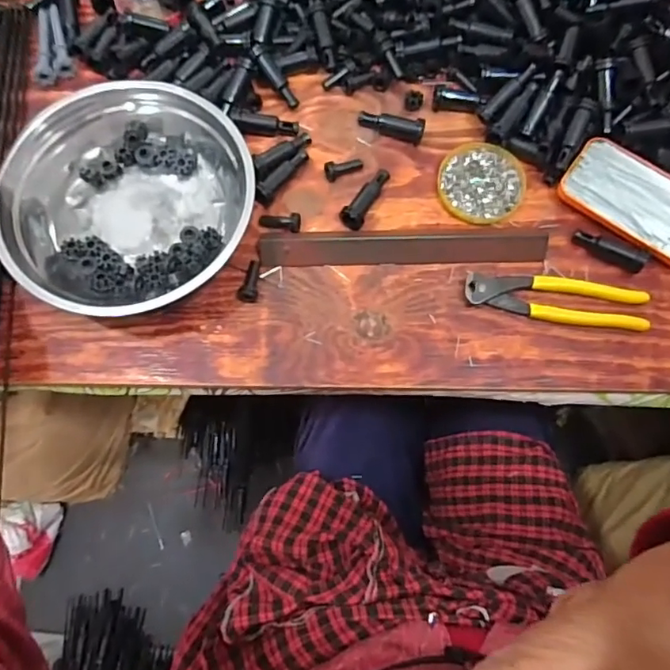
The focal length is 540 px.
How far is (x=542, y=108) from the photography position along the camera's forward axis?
525mm

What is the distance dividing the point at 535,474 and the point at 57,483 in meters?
0.883

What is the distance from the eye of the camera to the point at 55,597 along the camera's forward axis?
43.56 inches

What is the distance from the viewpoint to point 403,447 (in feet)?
2.033

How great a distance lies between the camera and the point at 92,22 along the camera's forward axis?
1.890 ft

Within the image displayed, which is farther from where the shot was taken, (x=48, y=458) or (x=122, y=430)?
(x=122, y=430)

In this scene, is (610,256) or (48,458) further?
(48,458)

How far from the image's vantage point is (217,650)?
499 millimetres

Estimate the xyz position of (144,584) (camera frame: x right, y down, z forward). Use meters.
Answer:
(-0.400, 0.522, 1.129)

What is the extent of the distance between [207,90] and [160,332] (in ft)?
0.825

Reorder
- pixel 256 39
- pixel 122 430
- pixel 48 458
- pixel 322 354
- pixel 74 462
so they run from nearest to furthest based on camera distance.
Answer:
pixel 322 354 < pixel 256 39 < pixel 48 458 < pixel 74 462 < pixel 122 430

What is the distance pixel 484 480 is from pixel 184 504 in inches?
30.96

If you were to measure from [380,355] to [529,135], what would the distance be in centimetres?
26.7

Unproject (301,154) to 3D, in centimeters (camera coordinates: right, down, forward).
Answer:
(-3.3, -18.0, 53.5)

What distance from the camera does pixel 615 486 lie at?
1046 mm

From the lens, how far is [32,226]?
484mm

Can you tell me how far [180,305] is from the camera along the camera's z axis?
0.493m

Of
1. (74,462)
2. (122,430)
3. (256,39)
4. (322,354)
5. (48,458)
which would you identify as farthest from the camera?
(122,430)

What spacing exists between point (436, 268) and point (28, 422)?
2.251 ft

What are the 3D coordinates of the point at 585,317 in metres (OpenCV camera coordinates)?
(0.232, -0.016, 0.497)

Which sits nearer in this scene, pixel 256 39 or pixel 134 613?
pixel 256 39

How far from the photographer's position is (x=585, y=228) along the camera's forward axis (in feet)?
1.684

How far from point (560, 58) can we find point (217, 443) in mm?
893
